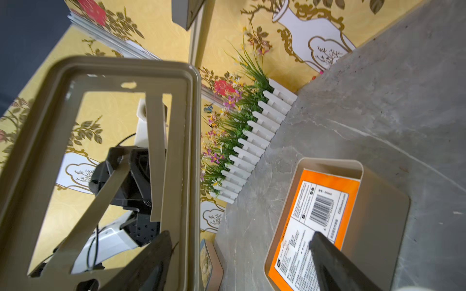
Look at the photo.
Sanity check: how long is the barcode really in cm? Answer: 3.2 centimetres
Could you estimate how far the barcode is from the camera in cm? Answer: 20.7 centimetres
